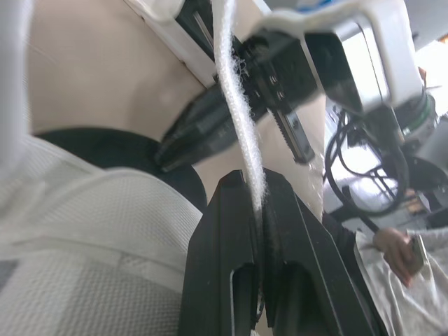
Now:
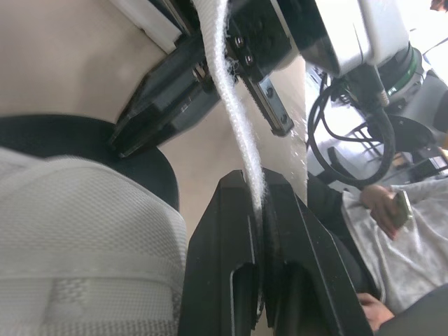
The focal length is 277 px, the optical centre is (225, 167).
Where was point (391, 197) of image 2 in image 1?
[406, 241]
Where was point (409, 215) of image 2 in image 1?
[425, 262]
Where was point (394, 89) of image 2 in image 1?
[408, 130]
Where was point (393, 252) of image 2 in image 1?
[407, 300]
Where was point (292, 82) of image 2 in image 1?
[313, 119]
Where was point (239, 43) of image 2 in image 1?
[274, 81]
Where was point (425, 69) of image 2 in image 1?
[439, 114]
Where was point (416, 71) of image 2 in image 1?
[429, 115]
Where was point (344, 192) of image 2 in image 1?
[357, 233]
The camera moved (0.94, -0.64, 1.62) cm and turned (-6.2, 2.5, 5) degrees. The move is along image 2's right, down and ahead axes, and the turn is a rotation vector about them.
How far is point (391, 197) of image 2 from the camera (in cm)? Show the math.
Match in image 1: (406, 241)
Lens distortion: small
Corrected for the turn = (406, 241) rotated by (6.2, -2.5, -5) degrees = (390, 194)
Shift in y = 194 - 197 = -3 px, too small to triangulate
Depth ≈ 84.5 cm
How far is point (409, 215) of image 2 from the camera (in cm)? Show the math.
Match in image 1: (425, 262)
Lens distortion: small
Corrected for the turn = (425, 262) rotated by (6.2, -2.5, -5) degrees = (408, 211)
Shift in y = 211 - 215 = -4 px, too small to triangulate
Depth ≈ 78.5 cm
